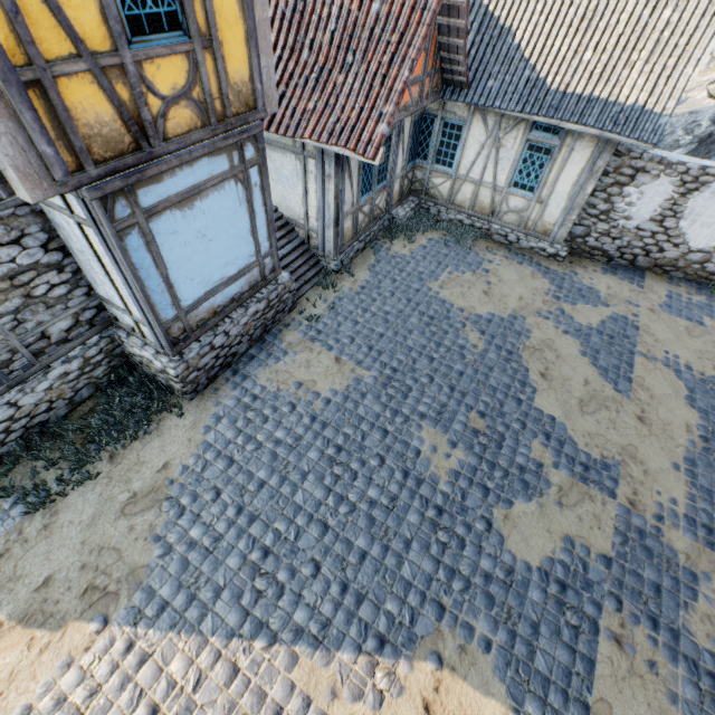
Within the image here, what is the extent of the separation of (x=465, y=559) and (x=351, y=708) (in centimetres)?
239

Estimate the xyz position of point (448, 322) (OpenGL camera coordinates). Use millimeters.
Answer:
(2254, 871, -8852)

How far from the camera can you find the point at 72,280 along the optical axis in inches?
231

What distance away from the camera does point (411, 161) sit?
11.1 metres

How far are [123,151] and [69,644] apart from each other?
625 cm

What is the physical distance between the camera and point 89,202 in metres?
4.23

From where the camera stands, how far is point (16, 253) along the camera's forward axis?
16.7 ft

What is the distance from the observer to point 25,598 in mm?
4867

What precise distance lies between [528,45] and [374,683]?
13.1 m

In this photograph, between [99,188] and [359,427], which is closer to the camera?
[99,188]

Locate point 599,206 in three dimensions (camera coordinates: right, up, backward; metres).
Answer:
(6.69, 4.18, -9.88)

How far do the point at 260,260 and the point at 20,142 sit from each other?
399 cm

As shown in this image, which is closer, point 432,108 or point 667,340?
point 667,340

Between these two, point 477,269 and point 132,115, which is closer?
point 132,115

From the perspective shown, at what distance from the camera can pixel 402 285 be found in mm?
9664

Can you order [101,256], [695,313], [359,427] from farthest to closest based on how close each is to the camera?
[695,313], [359,427], [101,256]

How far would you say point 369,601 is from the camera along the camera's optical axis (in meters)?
5.08

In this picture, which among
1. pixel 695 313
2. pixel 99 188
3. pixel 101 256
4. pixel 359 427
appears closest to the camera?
pixel 99 188

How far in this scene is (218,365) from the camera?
23.6ft

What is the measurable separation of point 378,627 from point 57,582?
4.51 metres

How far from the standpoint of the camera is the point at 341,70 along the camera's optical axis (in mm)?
6953

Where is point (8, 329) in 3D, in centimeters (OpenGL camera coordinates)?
(-528, 43, -541)

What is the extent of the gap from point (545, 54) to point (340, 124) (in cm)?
578
